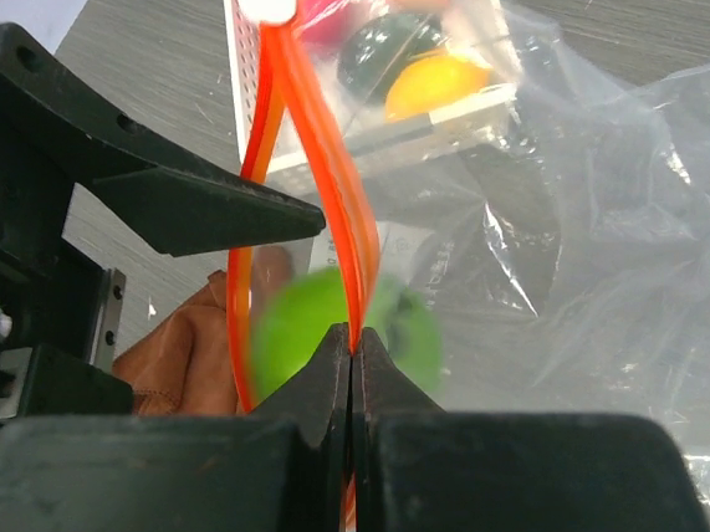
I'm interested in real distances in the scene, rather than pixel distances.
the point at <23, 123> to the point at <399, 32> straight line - 358 millimetres
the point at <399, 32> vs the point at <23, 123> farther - The point at <399, 32>
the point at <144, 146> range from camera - 166 millimetres
